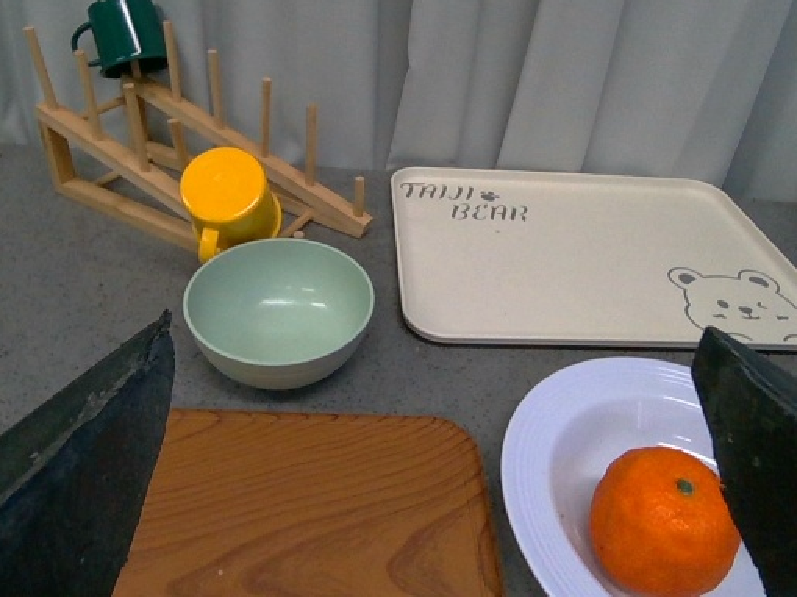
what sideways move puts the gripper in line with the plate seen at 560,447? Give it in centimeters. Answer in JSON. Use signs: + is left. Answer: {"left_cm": -11.0}
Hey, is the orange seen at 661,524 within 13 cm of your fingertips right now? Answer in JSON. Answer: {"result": false}
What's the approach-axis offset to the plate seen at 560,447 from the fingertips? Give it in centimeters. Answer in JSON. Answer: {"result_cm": 19.4}
